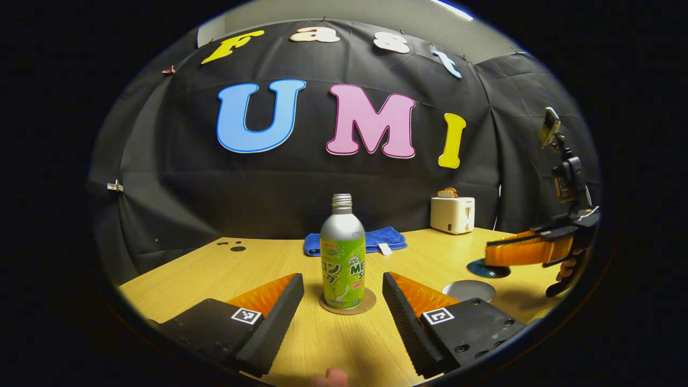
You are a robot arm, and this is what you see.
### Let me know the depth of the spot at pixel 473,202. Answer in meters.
About 0.636 meters

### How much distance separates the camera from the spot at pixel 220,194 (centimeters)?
About 48.2 centimeters

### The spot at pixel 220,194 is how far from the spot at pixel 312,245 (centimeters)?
About 37.8 centimeters

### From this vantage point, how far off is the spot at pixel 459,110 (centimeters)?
About 70.7 centimeters

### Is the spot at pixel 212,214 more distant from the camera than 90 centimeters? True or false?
False

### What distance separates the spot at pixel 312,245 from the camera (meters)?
About 0.443 meters

